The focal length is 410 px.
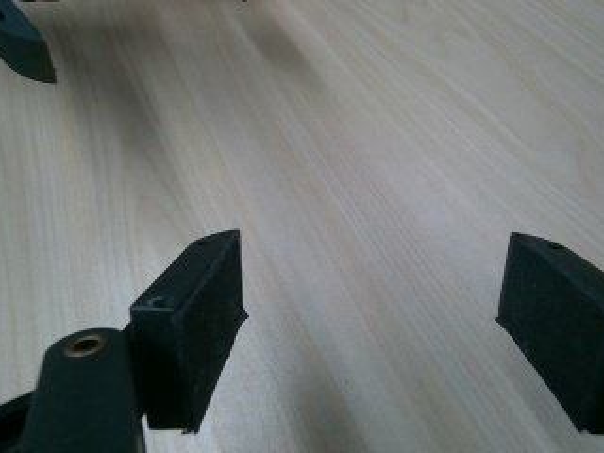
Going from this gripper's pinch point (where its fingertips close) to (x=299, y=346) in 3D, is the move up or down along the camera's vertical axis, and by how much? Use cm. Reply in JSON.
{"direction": "down", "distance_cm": 3.1}

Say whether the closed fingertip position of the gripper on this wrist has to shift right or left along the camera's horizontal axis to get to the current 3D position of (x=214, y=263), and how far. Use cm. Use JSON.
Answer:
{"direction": "left", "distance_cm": 3.4}

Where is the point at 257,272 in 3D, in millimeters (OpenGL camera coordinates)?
(-16, -17, -155)

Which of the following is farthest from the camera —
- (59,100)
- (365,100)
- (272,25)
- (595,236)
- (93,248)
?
(272,25)

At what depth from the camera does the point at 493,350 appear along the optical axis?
5.10 inches

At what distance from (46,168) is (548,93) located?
24.1cm

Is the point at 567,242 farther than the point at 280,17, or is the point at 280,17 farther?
the point at 280,17

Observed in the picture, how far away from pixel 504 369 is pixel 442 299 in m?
0.03

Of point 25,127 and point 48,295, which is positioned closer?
point 48,295

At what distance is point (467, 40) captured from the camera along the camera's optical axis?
0.722ft

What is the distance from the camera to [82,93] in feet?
0.73

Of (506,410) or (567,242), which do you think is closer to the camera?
(506,410)

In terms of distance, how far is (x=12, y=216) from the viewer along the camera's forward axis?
0.18 m

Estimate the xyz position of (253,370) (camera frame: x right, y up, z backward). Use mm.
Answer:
(-15, -47, -135)

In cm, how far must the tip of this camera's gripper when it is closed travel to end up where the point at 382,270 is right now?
4.1

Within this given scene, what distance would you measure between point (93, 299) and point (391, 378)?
11.1cm

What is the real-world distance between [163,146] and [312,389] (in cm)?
13.1

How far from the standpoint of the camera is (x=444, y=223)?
0.16 m

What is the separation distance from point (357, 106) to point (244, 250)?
9.2 cm

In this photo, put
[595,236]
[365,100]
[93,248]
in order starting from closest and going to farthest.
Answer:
1. [595,236]
2. [93,248]
3. [365,100]

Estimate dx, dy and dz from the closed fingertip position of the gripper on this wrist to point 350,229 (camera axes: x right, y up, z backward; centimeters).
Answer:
(0.2, 0.8, -5.0)

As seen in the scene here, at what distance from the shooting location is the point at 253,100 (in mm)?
208

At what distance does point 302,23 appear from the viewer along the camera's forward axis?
24.3cm

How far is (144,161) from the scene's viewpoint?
7.55 inches

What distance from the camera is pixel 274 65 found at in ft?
0.73

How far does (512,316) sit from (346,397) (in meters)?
0.06

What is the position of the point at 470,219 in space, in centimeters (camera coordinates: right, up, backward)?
(6.7, 0.3, -15.7)
